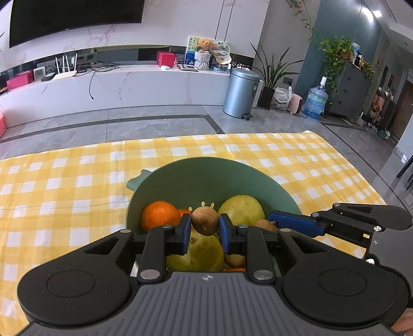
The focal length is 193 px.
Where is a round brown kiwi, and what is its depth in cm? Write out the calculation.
Pixel: (205, 221)
Edge pixels: (205, 206), (205, 236)
Size in the image = 236 − 206 = 30 px
True size ≈ 2.2 cm
Depth = focal length × true size / size in the image = 193 × 2.2 / 30 = 14.2 cm
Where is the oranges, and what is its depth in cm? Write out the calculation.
Pixel: (160, 215)
Edge pixels: (141, 218), (178, 211)
Size in the image = √((178 − 141)² + (218 − 211)²) = 38 px
True size ≈ 4.0 cm
Depth = focal length × true size / size in the image = 193 × 4.0 / 38 = 20.3 cm
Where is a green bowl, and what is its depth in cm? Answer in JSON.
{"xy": [207, 173], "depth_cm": 26.3}
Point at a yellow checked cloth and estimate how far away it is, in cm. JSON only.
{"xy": [64, 186], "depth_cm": 26.1}
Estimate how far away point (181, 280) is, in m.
0.06
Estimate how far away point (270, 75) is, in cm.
177.6
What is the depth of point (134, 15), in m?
1.02
